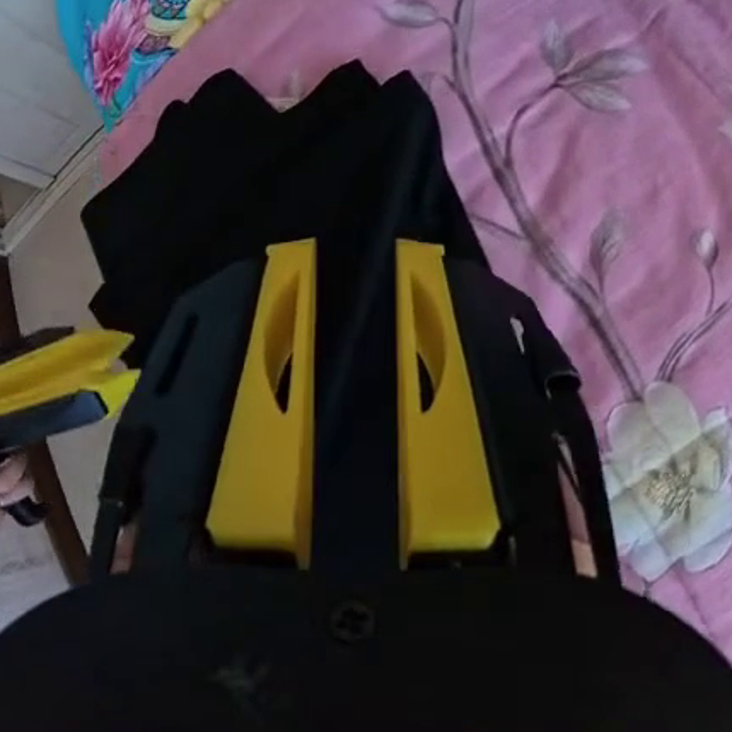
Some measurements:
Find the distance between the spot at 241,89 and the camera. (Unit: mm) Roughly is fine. 239
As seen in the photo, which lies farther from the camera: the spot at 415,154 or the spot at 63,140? spot at 63,140
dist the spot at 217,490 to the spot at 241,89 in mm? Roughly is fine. 250
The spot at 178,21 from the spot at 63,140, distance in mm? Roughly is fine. 931
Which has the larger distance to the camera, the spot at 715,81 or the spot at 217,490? spot at 715,81
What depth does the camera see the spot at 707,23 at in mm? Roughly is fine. 162
